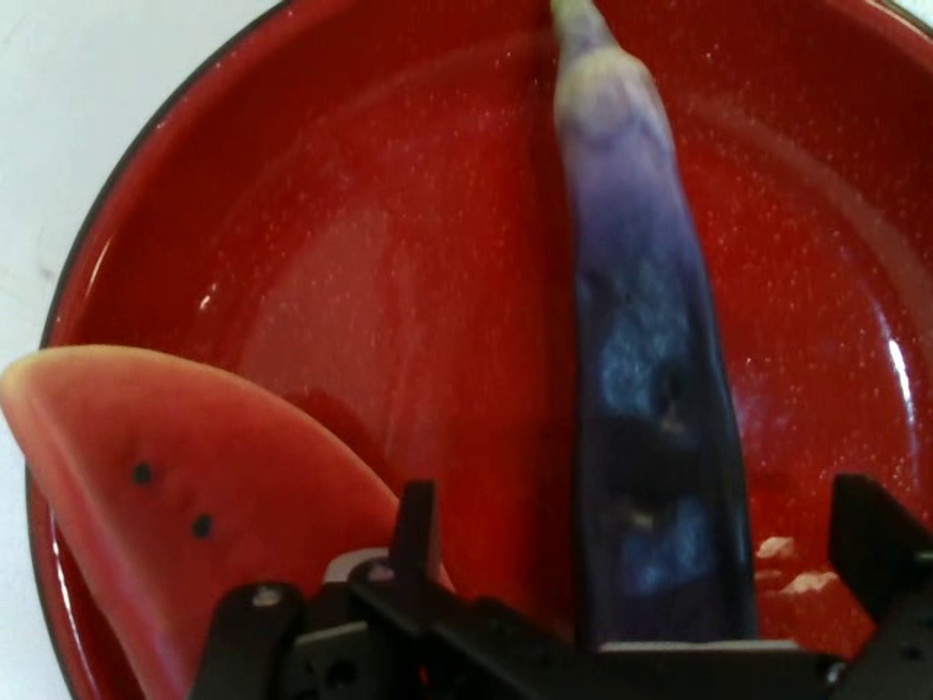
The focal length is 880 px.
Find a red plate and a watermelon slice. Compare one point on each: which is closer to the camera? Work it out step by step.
Red plate: at (366, 219), depth ≈ 23.5 cm
Watermelon slice: at (162, 498), depth ≈ 16.1 cm
Comparison: 16.1 < 23.5
Closer to the camera: watermelon slice
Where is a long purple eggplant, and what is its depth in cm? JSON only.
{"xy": [649, 336], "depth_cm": 19.3}
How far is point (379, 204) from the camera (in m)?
0.235
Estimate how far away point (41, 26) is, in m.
0.254
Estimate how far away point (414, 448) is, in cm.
22.9
